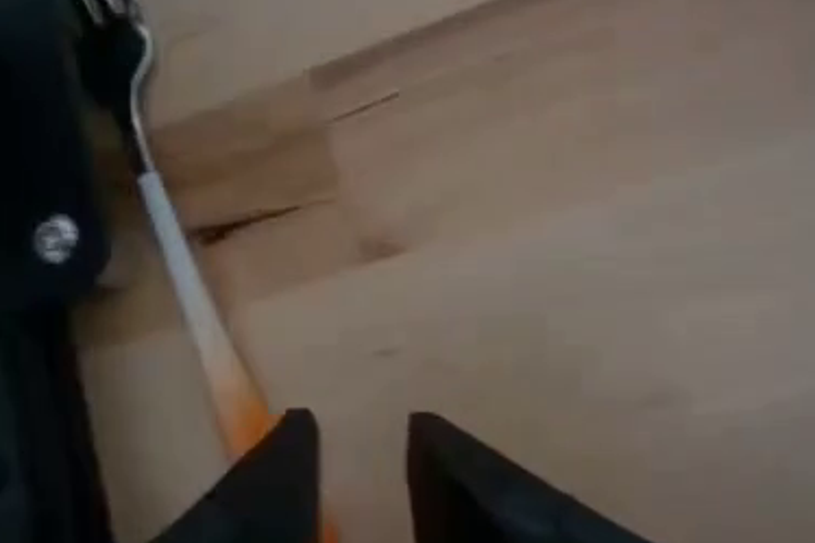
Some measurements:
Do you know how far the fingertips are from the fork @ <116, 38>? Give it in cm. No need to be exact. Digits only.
12
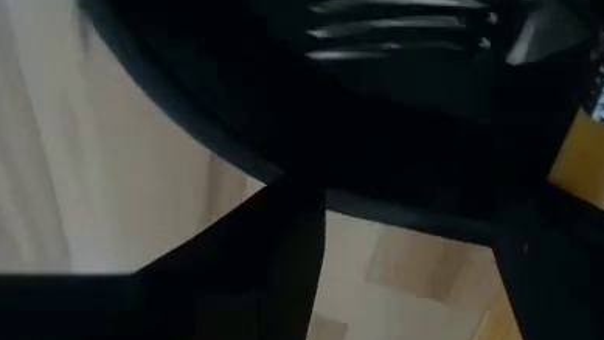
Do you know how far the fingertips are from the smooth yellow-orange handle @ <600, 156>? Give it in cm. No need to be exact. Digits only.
4
